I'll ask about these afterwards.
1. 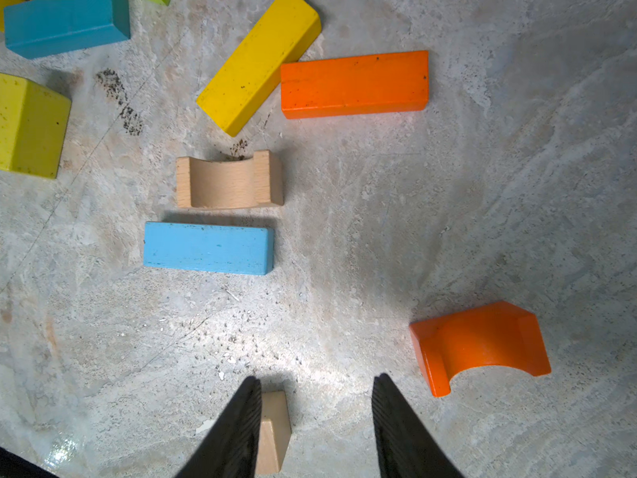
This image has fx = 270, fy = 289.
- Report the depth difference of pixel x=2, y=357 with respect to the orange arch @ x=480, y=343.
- about 4 cm
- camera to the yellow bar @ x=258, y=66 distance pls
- about 17 cm
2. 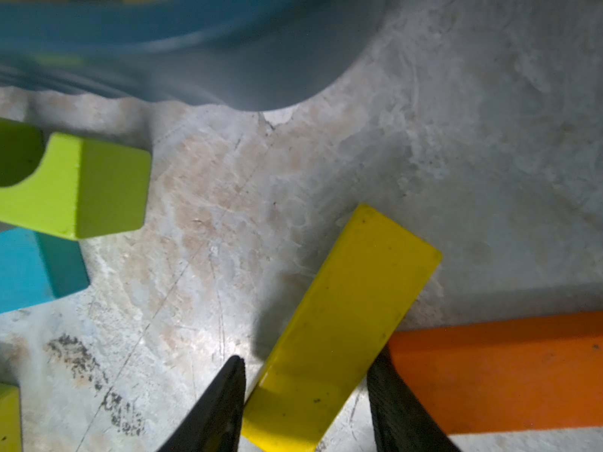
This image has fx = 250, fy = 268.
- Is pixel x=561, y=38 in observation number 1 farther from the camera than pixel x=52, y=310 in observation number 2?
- yes
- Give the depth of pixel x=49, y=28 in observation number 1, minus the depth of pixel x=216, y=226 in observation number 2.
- 8 cm
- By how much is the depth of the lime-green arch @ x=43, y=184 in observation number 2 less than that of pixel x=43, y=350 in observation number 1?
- 12 cm
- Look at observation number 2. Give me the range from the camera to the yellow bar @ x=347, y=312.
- about 9 cm
